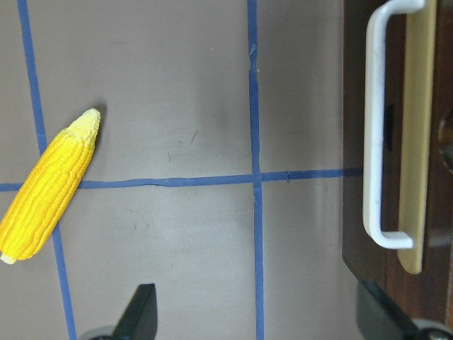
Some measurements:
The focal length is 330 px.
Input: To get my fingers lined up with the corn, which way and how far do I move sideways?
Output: From here, 211 millimeters left.
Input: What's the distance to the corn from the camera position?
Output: Somewhere near 340 millimeters.
